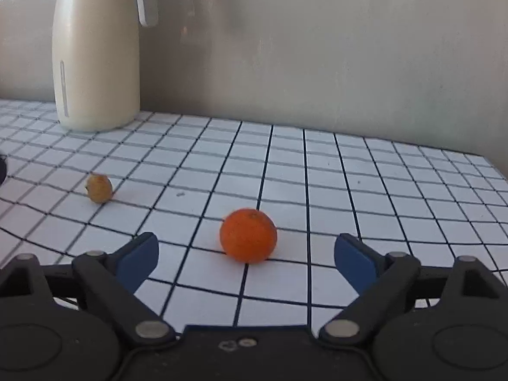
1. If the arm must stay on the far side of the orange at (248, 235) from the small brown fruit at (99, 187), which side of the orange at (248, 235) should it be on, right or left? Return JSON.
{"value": "right"}
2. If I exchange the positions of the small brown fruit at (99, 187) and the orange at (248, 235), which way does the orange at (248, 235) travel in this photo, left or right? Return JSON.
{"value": "left"}
